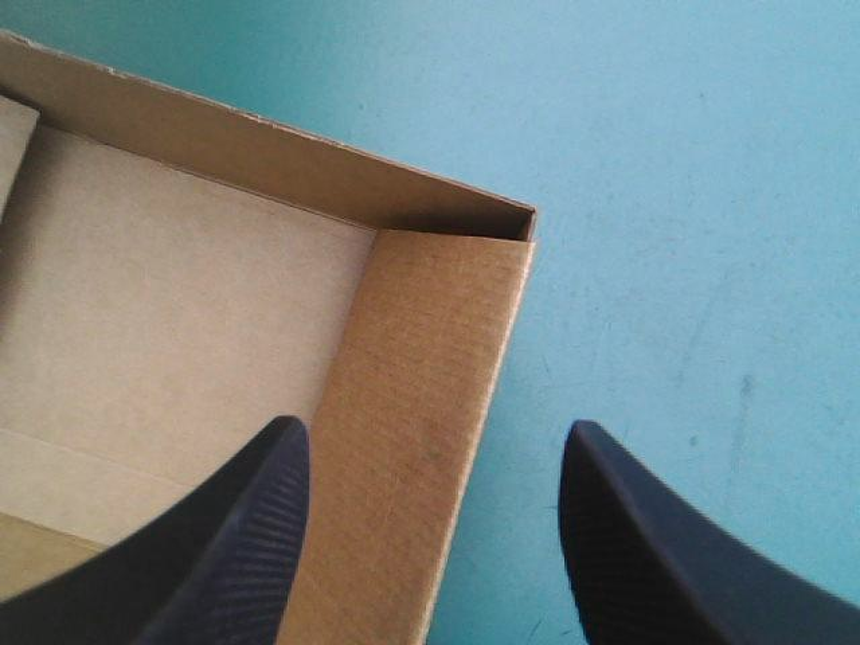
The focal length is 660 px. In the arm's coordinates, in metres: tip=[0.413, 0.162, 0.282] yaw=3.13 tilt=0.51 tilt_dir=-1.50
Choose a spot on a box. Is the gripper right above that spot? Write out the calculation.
Box: at (219, 269)
Going straight down, the gripper lands at: (445, 417)
Offset right in the image ≈ -0.105 m
Offset up in the image ≈ 0.066 m
Image right, in the arm's axes = (cos(yaw), sin(yaw)) = (cos(3.13), sin(3.13)) = (-1.000, 0.012)
Image up, in the arm's axes = (-sin(yaw), cos(yaw)) = (-0.012, -1.000)
Move = offset right × image right + offset up × image up = -0.105 × (-1.000, 0.012) + 0.066 × (-0.012, -1.000) = (0.104, -0.067) m
Target = tip + move = (0.413, 0.162) + (0.104, -0.067) = (0.517, 0.095) m
Length of the move = √(0.104² + (-0.067)²) = 0.124 m
Lined up (within 0.02 m)? 0.124 ≥ 0.02, so no
